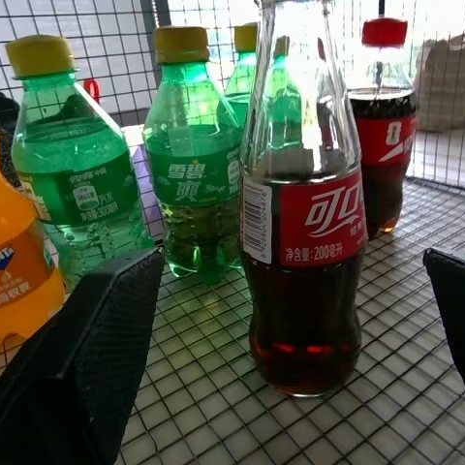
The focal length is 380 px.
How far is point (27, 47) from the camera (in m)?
0.182
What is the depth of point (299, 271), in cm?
14.8
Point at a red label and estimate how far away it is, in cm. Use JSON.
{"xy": [324, 220], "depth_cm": 14.1}
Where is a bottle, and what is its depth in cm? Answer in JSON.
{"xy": [302, 202], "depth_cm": 13.9}
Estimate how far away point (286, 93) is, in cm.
13.7
